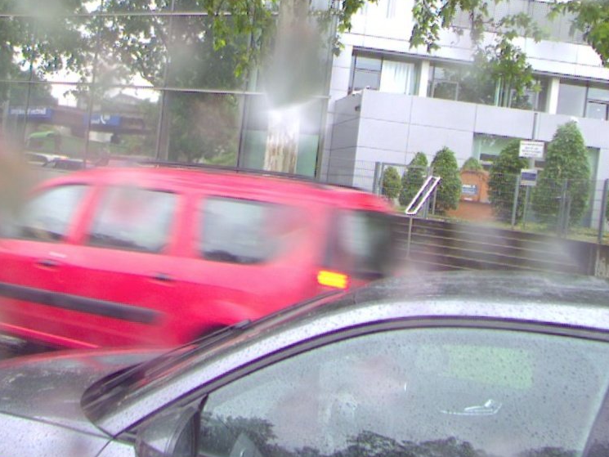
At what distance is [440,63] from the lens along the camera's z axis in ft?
148

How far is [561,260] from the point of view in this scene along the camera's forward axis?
1790 cm

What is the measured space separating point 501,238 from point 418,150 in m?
20.0

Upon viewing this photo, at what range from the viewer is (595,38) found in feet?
28.2

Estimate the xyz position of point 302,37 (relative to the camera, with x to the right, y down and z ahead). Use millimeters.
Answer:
(-44, -2245, 9782)

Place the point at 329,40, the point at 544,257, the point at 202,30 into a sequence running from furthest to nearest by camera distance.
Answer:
the point at 202,30 → the point at 544,257 → the point at 329,40

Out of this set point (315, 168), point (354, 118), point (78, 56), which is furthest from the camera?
point (354, 118)

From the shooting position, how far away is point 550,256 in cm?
1799

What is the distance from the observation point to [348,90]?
43.8 meters

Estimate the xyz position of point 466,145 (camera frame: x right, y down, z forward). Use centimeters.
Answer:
(754, -382, 3879)

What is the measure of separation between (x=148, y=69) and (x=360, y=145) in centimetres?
1048

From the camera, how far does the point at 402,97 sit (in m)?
38.1

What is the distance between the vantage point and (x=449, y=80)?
4810 centimetres

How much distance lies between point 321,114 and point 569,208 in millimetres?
6072

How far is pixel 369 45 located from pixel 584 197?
81.8ft

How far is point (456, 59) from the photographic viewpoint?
44745 mm

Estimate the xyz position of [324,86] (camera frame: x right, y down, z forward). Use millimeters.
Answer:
(463, -3297, 19444)

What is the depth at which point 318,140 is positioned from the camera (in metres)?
19.4

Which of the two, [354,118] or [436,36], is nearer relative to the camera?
[436,36]

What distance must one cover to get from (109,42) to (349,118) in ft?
49.0

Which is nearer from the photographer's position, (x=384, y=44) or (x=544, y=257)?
(x=544, y=257)

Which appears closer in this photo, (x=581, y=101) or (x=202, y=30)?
(x=202, y=30)

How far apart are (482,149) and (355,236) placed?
36.0 m
